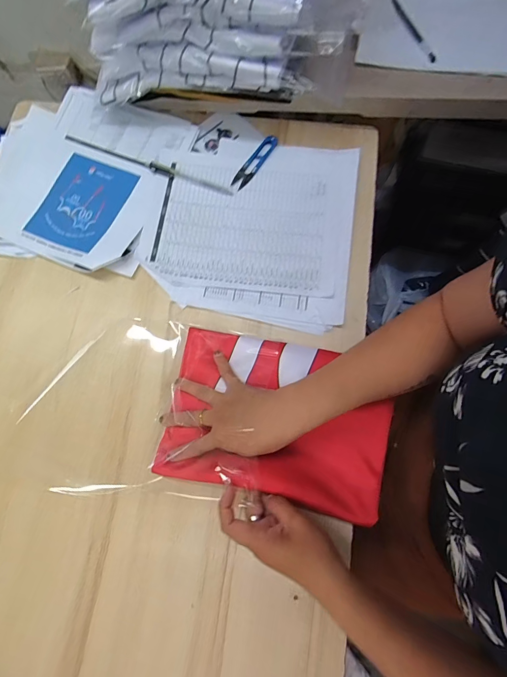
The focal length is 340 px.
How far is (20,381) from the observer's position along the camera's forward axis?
45.0 centimetres

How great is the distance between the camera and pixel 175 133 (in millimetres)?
535

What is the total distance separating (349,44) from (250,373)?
462mm

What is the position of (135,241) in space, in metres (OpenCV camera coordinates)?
(-0.168, -0.138, 0.490)

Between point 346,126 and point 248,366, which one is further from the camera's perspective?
point 346,126

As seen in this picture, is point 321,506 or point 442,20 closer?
point 321,506

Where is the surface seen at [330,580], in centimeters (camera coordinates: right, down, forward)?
(7.1, 22.4, 31.9)

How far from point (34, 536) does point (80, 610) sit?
0.098m

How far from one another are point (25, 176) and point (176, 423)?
0.447m

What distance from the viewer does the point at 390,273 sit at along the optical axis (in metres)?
0.906

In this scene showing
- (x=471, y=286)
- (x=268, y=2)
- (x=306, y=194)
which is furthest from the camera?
(x=306, y=194)

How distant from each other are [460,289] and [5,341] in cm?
56.3

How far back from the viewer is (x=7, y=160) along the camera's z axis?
53.3 centimetres

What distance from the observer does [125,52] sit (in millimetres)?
466

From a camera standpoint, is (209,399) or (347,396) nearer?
(347,396)

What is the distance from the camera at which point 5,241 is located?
500mm

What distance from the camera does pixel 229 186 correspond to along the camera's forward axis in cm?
51.8

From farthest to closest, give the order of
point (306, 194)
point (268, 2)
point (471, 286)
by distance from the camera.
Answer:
point (306, 194) → point (268, 2) → point (471, 286)

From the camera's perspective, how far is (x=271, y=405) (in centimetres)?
37.6

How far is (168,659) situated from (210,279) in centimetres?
44.6

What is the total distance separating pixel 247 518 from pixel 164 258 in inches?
13.76

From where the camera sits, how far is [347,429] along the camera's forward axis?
1.326 feet

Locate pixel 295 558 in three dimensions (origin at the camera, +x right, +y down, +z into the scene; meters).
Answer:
(0.040, 0.210, 0.329)
